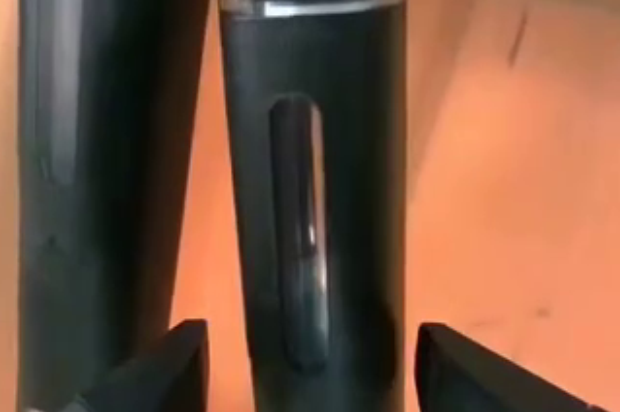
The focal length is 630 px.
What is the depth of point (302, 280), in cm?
9.4
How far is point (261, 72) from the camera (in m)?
0.087
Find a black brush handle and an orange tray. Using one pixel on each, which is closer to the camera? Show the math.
Black brush handle: pixel (306, 183), depth: about 9.0 cm
Orange tray: pixel (613, 146), depth: about 14.7 cm
Comparison: 9.0 < 14.7
Closer: black brush handle
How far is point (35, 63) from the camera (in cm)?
10.4
